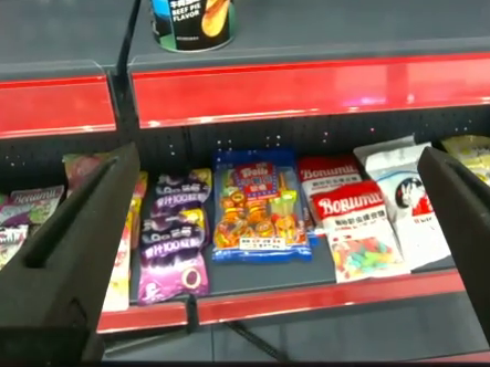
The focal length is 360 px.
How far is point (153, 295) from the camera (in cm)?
55.7
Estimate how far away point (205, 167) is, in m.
0.745
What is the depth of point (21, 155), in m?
0.695
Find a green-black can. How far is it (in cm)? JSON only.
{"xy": [189, 8], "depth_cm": 24.6}
